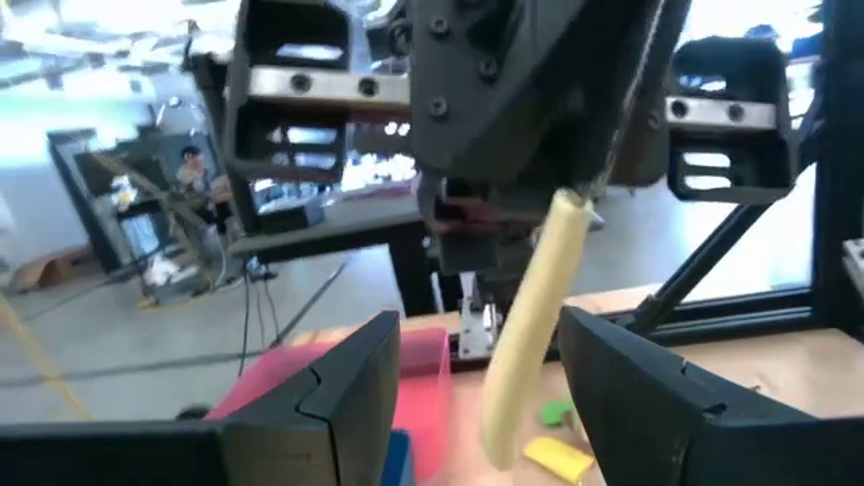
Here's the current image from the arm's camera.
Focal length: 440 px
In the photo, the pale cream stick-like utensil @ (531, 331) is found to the right of the gripper.
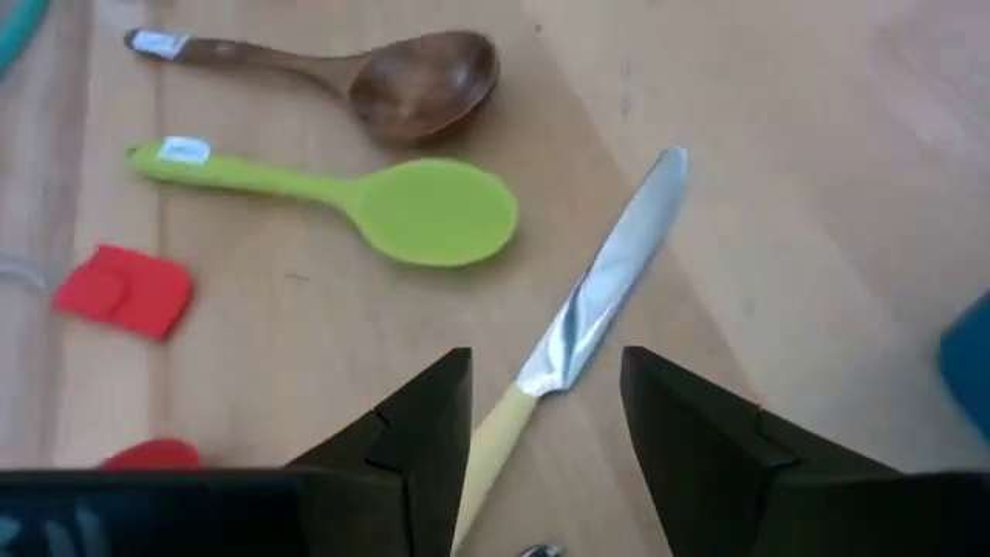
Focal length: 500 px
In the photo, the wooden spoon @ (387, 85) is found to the left of the gripper.
